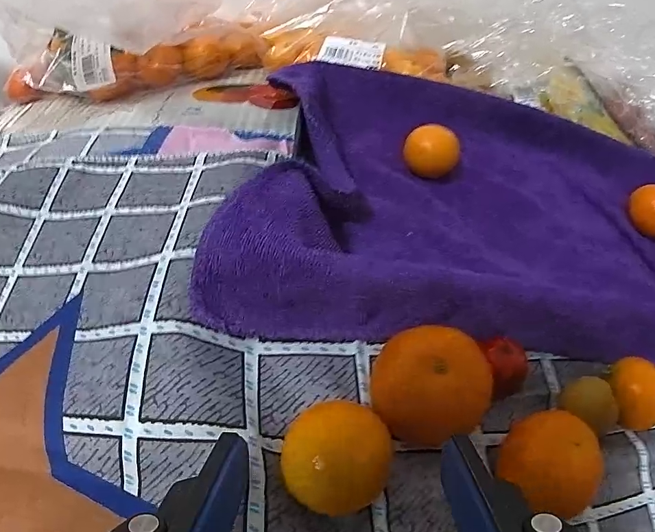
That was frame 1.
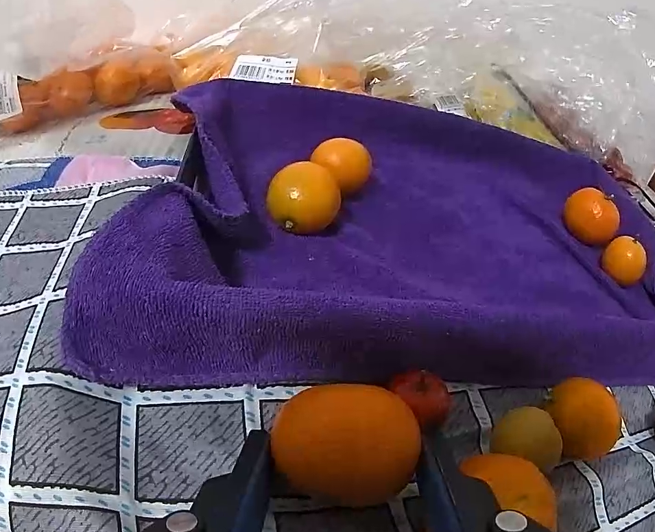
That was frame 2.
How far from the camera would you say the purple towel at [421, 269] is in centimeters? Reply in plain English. It's 19.9 cm away.
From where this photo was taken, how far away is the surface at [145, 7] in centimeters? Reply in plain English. Maybe 33.2 cm.
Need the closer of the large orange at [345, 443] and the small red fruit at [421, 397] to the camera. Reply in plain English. That's the large orange.
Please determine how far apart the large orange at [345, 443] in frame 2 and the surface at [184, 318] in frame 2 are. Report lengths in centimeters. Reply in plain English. approx 5.8 cm
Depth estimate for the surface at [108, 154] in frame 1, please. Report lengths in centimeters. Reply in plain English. Roughly 23.0 cm.
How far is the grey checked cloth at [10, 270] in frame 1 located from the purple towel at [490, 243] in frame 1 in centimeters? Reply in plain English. About 24.6 cm apart.
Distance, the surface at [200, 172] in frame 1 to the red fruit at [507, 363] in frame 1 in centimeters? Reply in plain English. roughly 18.3 cm
